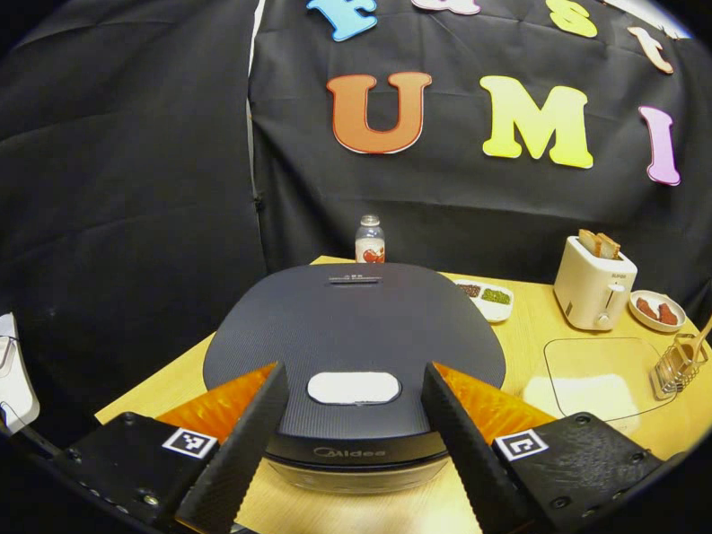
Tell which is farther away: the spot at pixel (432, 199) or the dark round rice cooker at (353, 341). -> The spot at pixel (432, 199).
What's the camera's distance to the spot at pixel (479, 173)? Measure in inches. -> Around 27 inches.
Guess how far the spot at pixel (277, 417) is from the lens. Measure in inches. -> Around 5 inches.
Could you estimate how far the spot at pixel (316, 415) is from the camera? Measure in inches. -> Around 5 inches.
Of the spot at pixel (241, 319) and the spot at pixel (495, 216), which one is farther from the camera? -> The spot at pixel (495, 216).
